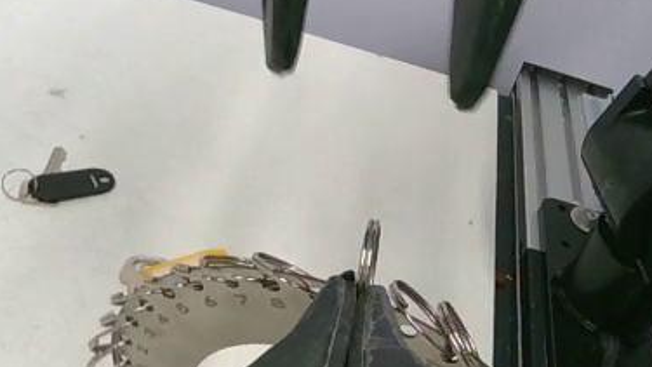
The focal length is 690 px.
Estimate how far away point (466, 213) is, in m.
0.484
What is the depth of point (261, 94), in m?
0.524
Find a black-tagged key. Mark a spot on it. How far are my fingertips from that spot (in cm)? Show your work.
Where the fingertips would meet: at (357, 297), depth ≈ 14.9 cm
Black-tagged key: at (65, 185), depth ≈ 40.1 cm
Forward = object depth - fingertip depth = 40.1 - 14.9 = 25.2 cm
Right of the fingertips ≈ -18.1 cm
Down from the fingertips ≈ -3.7 cm
Total distance = sqrt(forward^2 + right^2 + down^2) = sqrt(25.2^2 + (-18.1)^2 + (-3.7)^2) = 31.2 cm
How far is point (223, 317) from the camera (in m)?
0.170
